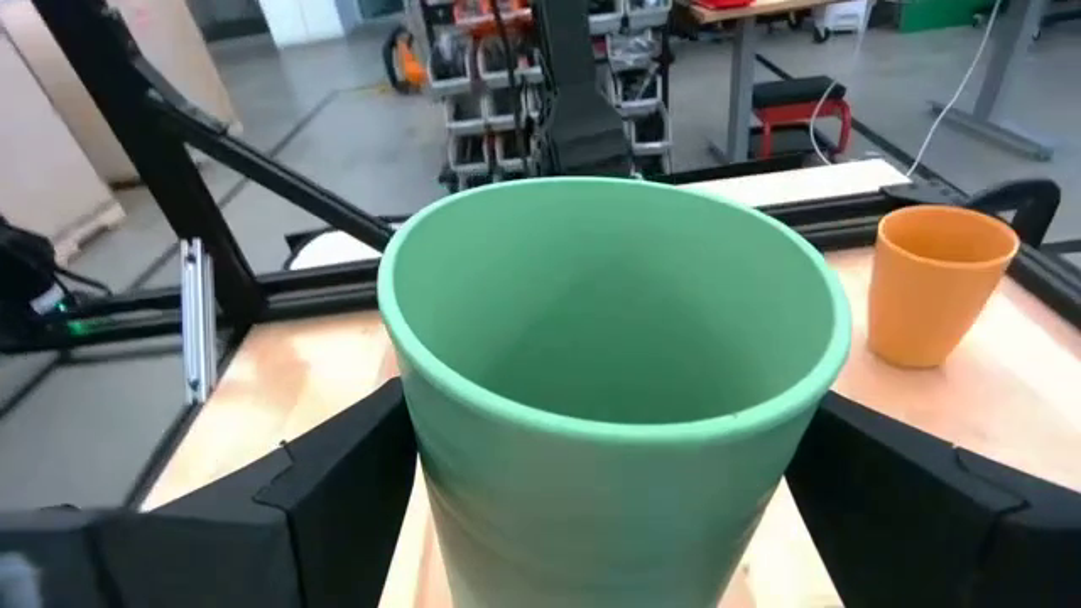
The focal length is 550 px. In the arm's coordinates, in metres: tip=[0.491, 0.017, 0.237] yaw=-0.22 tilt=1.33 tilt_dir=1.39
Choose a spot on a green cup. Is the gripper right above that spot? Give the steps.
Green cup: pixel (617, 313)
Spot straight below the gripper: below the image
Offset right in the image ~ 0.008 m
Offset up in the image ~ 0.028 m
Image right, in the arm's axes = (cos(yaw), sin(yaw)) = (cos(-0.22), sin(-0.22)) = (0.976, -0.218)
Image up, in the arm's axes = (-sin(yaw), cos(yaw)) = (0.218, 0.976)
Move = offset right * image right + offset up * image up = 0.008 * (0.976, -0.218) + 0.028 * (0.218, 0.976) = (0.014, 0.026) m
Target = tip + move = (0.491, 0.017) + (0.014, 0.026) = (0.505, 0.043) m
Length of the move = sqrt(0.014**2 + 0.026**2) = 0.030 m
Lined up (within 0.02 m)? 0.030 >= 0.02, so no
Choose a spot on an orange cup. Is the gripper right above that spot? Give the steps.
Orange cup: pixel (943, 247)
Spot straight below the gripper: below the image
Offset right in the image ~ 0.258 m
Offset up in the image ~ 0.267 m
Image right, in the arm's axes = (cos(yaw), sin(yaw)) = (cos(-0.22), sin(-0.22)) = (0.976, -0.218)
Image up, in the arm's axes = (-sin(yaw), cos(yaw)) = (0.218, 0.976)
Move = offset right * image right + offset up * image up = 0.258 * (0.976, -0.218) + 0.267 * (0.218, 0.976) = (0.310, 0.204) m
Target = tip + move = (0.491, 0.017) + (0.310, 0.204) = (0.801, 0.221) m
Length of the move = sqrt(0.310**2 + 0.204**2) = 0.371 m
Lined up (within 0.02 m)? 0.371 >= 0.02, so no
